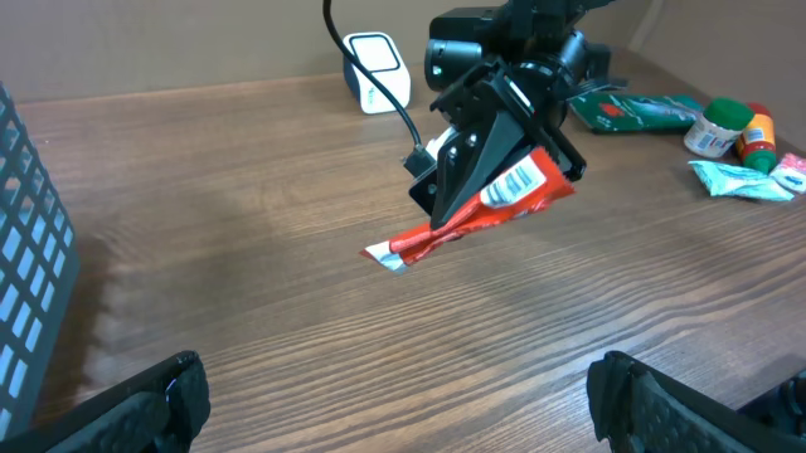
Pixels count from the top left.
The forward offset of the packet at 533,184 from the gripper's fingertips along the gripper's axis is 12 cm.
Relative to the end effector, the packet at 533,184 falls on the right.
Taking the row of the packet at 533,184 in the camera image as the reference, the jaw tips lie below it.
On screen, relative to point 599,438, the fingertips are higher.
